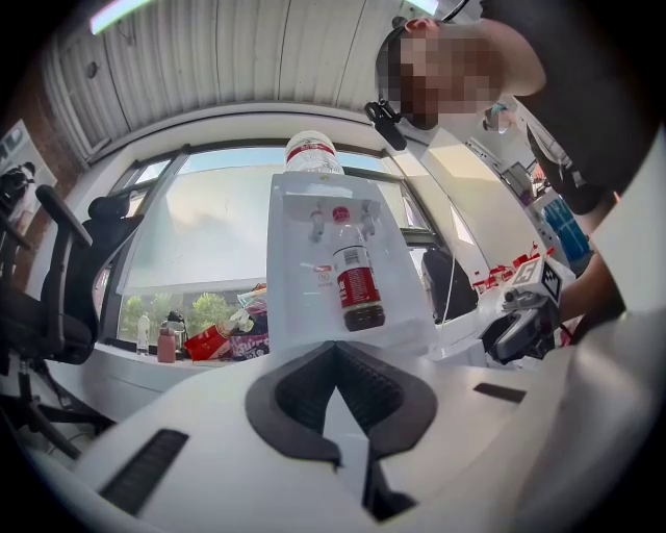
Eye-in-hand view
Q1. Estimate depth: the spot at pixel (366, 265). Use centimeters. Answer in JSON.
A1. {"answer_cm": 23.5}

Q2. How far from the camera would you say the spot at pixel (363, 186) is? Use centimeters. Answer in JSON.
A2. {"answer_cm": 38.8}

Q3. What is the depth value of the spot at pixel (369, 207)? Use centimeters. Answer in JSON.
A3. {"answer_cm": 35.2}

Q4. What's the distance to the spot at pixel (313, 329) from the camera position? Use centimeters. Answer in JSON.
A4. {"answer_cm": 22.7}

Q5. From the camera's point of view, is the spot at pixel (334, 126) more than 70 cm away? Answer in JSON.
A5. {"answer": true}

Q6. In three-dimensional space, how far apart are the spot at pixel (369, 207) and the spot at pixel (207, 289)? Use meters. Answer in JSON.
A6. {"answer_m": 0.944}

